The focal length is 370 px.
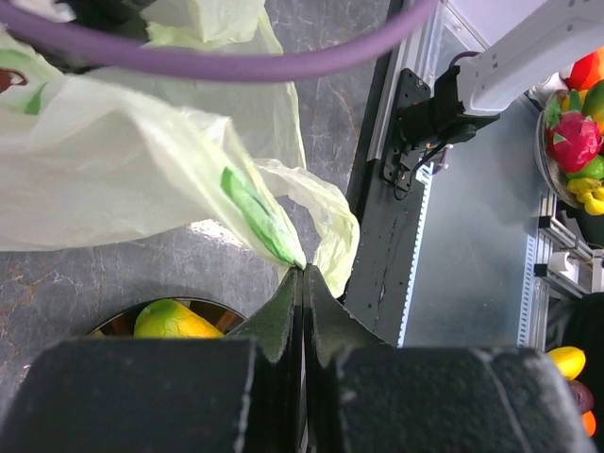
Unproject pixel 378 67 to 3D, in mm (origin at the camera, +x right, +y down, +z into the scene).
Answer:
(112, -251, 576)

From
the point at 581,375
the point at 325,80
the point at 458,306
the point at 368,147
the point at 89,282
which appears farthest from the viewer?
the point at 581,375

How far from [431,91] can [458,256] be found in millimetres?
290

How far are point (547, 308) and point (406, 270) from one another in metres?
0.482

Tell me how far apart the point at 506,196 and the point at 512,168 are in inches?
2.87

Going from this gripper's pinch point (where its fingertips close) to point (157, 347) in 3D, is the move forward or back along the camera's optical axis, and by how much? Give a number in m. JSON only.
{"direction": "back", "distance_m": 0.115}

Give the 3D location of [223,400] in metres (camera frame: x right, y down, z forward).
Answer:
(-0.007, 0.015, 0.031)

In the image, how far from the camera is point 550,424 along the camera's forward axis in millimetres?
30

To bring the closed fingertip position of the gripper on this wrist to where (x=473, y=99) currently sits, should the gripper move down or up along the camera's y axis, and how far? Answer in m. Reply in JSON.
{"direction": "up", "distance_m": 0.170}

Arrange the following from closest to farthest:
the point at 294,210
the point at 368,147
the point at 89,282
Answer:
the point at 89,282, the point at 294,210, the point at 368,147

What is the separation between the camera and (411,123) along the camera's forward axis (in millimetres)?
544

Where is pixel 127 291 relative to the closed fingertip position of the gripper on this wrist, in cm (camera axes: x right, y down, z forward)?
(-16.7, 4.1, 19.7)

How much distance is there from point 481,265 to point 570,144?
31.9 cm

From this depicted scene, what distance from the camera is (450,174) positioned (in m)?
0.654

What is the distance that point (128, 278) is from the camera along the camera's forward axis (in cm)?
34.7

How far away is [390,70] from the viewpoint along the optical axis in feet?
1.942

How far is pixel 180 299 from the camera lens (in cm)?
34.5

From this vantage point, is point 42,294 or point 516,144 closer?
point 42,294

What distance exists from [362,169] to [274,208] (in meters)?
0.424

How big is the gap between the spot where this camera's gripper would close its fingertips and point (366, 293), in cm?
38.4

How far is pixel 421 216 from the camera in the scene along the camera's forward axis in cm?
59.6

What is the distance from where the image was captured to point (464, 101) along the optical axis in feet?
1.455

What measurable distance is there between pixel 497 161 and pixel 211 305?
0.654 metres

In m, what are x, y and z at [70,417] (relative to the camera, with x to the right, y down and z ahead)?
(-0.019, 0.016, 0.030)

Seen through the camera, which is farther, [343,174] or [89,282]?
[343,174]

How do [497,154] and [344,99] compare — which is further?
[497,154]

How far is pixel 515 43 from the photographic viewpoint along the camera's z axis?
362mm
